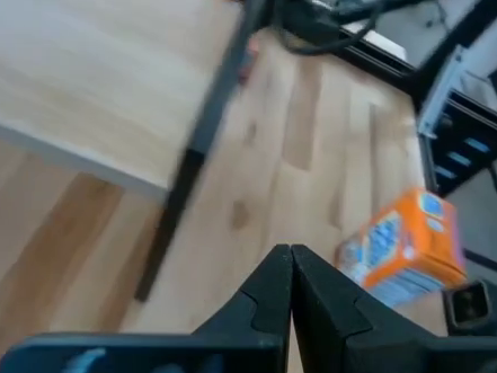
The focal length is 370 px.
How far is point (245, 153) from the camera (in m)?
0.417
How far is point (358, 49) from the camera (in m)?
0.650
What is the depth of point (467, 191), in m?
2.177
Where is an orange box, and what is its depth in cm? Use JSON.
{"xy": [399, 258], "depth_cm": 27.1}
